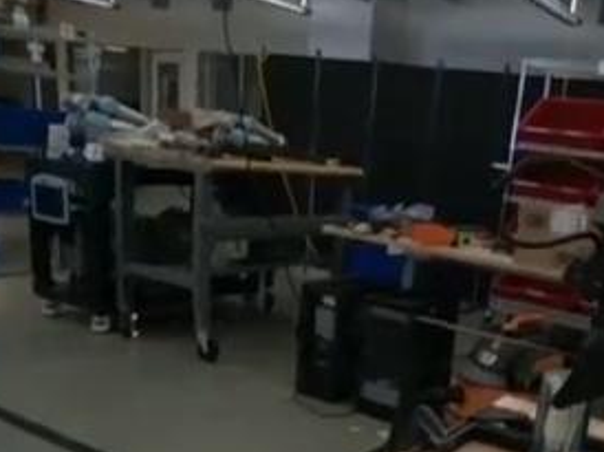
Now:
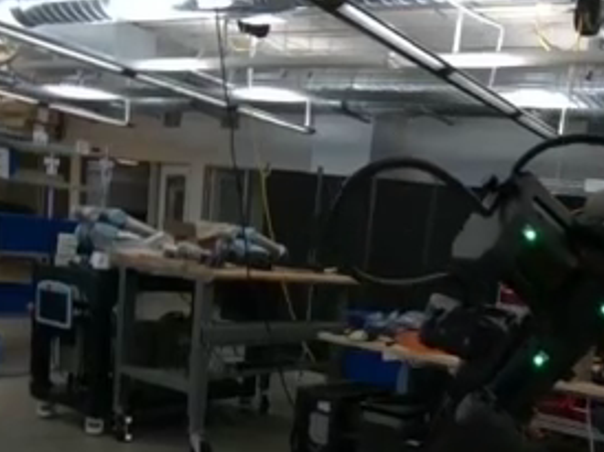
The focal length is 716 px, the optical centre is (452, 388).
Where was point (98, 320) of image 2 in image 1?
[96, 217]
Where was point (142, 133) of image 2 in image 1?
[129, 15]
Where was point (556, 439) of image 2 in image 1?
[560, 333]
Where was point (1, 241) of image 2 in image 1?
out of view
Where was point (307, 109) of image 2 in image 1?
out of view
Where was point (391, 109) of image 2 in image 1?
out of view
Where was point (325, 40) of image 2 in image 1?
out of view
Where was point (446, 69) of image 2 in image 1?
out of view
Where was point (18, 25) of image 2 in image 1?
out of view
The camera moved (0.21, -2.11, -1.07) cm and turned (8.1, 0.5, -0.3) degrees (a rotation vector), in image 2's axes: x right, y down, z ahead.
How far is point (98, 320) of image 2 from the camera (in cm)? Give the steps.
Same point in image 1: (96, 217)
Lens distortion: small
With the camera's turn undone = (96, 217) rotated by (-8.1, -0.5, 0.3) degrees = (97, 319)
Disparity in x = 97 − 98 = -1 px, too small to triangulate
Depth by eye ≈ 372.9 cm
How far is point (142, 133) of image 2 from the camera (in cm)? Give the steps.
Same point in image 1: (129, 15)
Lens distortion: small
With the camera's turn undone = (129, 15) rotated by (-8.1, -0.5, 0.3) degrees = (143, 133)
Disparity in x = 143 − 142 = 1 px, too small to triangulate
Depth by eye ≈ 527.2 cm
